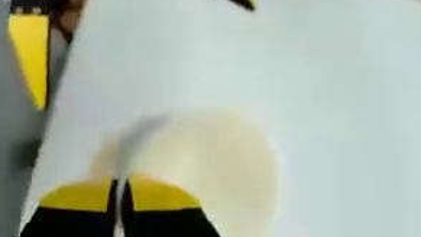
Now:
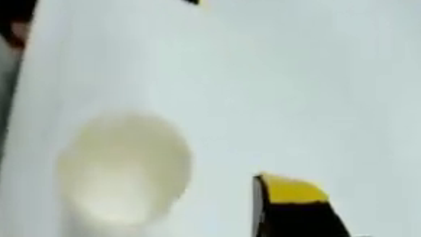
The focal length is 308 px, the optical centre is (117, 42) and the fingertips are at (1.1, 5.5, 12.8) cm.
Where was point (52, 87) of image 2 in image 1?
[101, 79]
